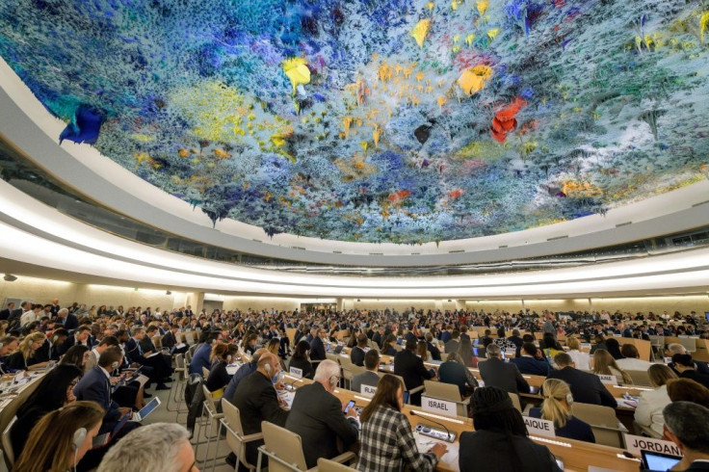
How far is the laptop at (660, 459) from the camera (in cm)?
191.8
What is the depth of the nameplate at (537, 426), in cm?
268.0
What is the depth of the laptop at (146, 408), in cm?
277.7
